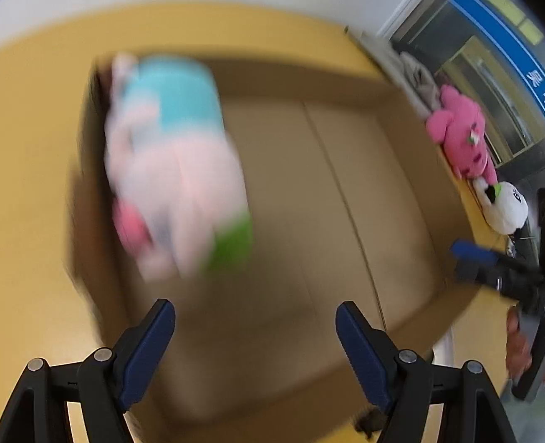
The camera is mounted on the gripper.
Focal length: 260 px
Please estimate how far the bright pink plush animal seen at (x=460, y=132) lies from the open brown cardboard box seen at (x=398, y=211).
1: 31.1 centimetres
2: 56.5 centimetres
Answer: 1
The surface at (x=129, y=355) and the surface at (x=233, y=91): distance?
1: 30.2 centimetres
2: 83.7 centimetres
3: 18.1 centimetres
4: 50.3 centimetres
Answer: 1
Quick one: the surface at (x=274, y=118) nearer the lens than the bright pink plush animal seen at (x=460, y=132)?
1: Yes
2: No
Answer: 1
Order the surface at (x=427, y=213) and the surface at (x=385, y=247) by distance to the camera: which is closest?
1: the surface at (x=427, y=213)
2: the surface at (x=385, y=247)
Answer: 2
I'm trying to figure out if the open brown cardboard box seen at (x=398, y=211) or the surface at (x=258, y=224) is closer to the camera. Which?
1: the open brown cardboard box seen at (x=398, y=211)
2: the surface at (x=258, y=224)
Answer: 2
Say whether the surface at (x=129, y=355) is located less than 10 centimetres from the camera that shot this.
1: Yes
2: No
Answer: 1
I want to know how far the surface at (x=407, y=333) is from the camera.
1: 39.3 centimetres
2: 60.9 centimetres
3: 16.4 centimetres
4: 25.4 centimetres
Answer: 4
